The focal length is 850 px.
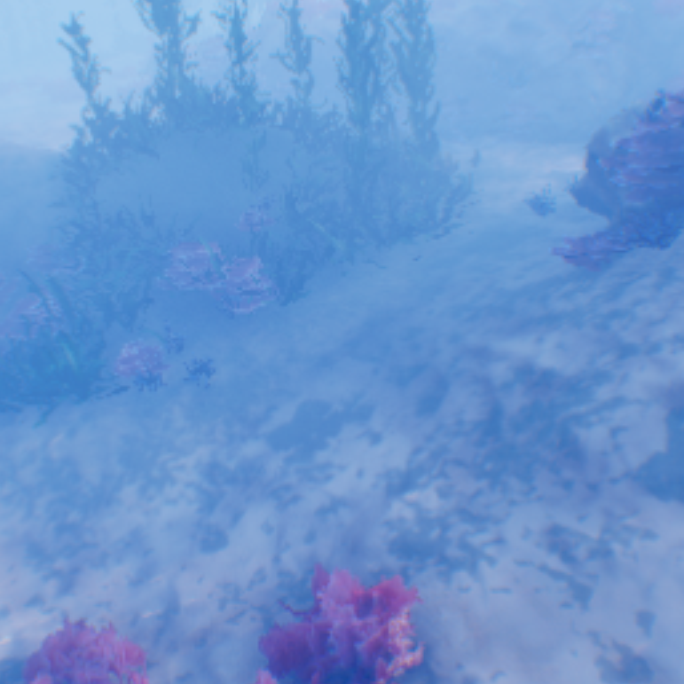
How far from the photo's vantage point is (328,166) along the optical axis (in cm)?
1740

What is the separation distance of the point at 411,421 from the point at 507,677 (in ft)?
13.5

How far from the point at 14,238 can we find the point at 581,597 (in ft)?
45.4

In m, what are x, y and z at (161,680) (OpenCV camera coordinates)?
(-1.95, 3.52, 9.05)

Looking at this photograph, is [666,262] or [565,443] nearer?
[565,443]

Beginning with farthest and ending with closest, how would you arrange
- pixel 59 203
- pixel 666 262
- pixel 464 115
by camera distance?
1. pixel 464 115
2. pixel 59 203
3. pixel 666 262

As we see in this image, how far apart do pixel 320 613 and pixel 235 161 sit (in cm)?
1090

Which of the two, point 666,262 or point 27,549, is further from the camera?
point 27,549

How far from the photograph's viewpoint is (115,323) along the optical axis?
15.8 m

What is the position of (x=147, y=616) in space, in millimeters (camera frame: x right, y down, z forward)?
(-2396, 3276, 10318)

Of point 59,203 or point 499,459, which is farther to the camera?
point 59,203

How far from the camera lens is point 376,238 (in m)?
16.4

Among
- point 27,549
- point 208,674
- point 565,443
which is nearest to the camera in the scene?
point 208,674

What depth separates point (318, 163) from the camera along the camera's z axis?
58.5 ft

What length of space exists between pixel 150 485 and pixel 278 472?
82.9 inches

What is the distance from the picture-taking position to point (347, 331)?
14.1 metres

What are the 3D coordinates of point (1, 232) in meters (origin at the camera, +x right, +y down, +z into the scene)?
(-7.40, -2.37, 17.54)

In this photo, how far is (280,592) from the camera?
9.87 m

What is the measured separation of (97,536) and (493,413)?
19.2ft

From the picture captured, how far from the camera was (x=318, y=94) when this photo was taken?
27.0 meters

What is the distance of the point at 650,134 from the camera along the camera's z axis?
11.5m

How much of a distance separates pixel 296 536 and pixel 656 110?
7214 mm

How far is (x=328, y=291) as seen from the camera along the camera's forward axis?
15.4 metres
